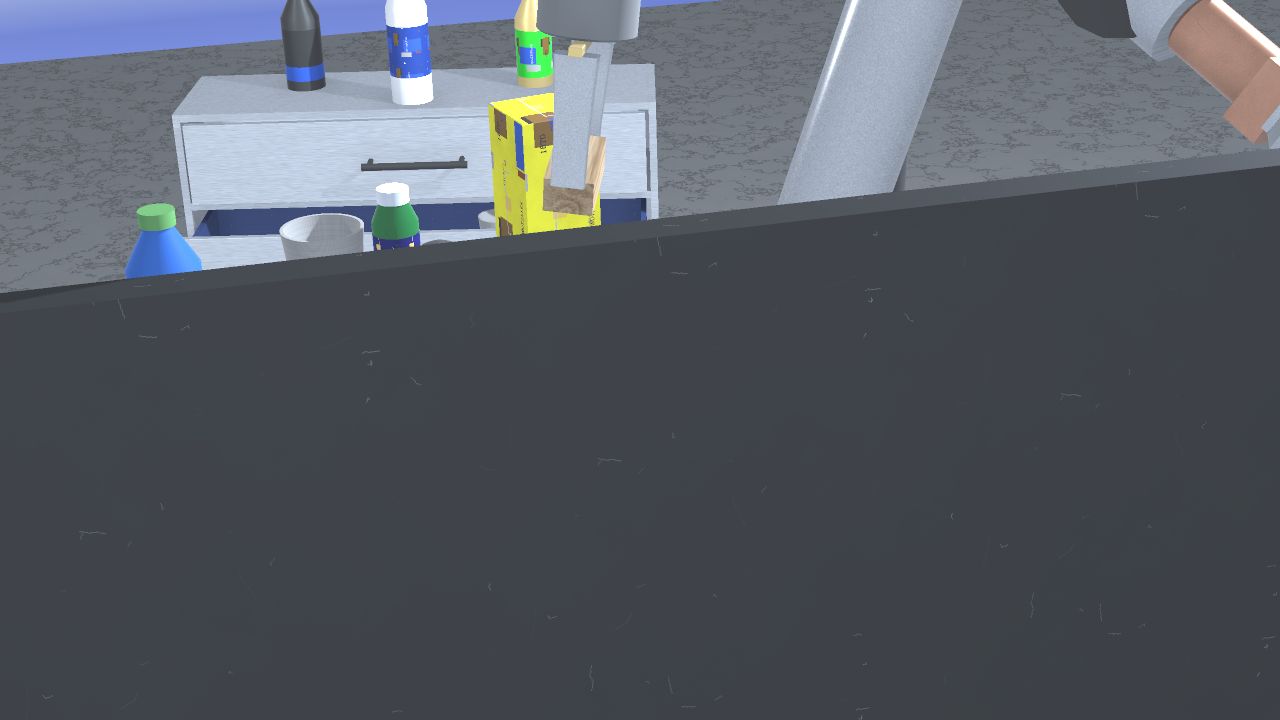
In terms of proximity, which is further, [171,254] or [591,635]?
[171,254]

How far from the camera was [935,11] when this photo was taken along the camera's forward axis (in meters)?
1.124

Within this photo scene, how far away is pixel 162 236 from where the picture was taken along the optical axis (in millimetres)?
1528

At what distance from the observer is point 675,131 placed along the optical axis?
4.891 meters

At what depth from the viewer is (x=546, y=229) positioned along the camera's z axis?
1610mm

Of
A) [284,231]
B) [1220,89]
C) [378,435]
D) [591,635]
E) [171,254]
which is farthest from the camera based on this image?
[284,231]

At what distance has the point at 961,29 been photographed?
5759 millimetres

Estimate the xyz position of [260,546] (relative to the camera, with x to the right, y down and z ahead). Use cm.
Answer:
(-14.6, 7.2, 72.4)

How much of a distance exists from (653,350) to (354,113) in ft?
6.807

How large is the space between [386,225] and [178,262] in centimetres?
24.9

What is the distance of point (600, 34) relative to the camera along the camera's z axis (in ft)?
3.761

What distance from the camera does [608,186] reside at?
9.082 ft

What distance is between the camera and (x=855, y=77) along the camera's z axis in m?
1.145

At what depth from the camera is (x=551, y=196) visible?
1185mm

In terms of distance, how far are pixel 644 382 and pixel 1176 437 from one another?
24.3 cm

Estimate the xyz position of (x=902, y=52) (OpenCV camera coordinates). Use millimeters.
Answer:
(158, -185, 1133)

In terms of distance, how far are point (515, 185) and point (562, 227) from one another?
0.054m

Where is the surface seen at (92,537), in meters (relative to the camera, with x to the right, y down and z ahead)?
(-0.205, 0.067, 0.706)

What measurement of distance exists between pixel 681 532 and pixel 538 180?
33.70 inches

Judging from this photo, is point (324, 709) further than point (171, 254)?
No

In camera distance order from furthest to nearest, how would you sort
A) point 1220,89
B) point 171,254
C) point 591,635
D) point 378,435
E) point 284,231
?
point 284,231, point 171,254, point 1220,89, point 591,635, point 378,435

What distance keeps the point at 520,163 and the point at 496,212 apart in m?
0.088

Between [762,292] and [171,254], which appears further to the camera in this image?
[171,254]
